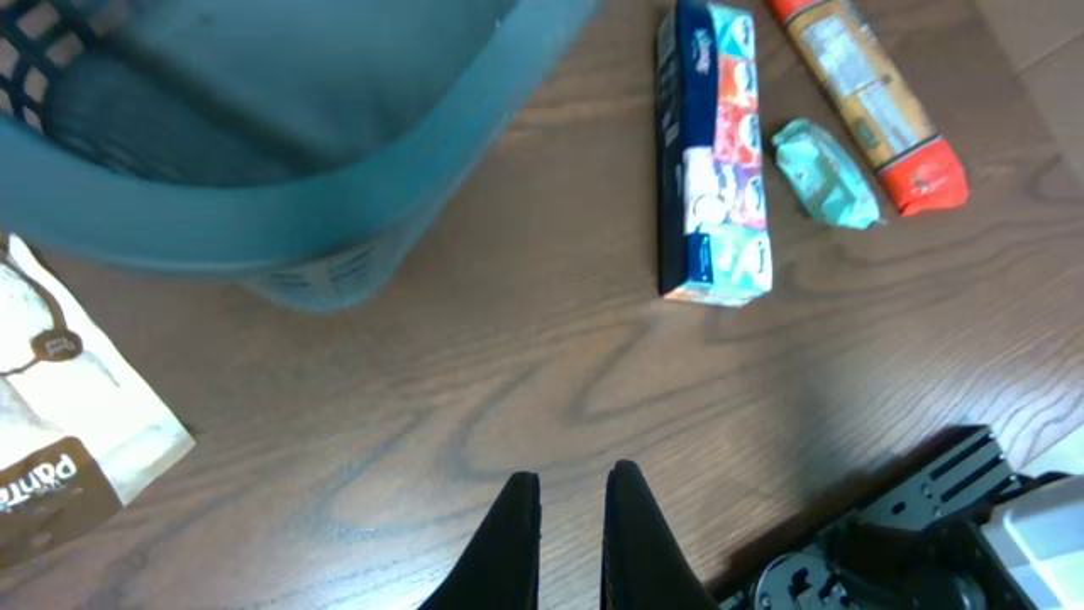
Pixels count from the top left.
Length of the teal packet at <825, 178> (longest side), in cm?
It's about 12 cm long.

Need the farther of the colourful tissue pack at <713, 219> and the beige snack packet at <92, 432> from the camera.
The colourful tissue pack is farther.

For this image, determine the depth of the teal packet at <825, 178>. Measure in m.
Somewhere near 0.50 m.

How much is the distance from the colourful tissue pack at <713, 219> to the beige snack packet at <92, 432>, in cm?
Roughly 44 cm.

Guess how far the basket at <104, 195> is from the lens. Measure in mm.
The basket at <104, 195> sits about 110 mm away.

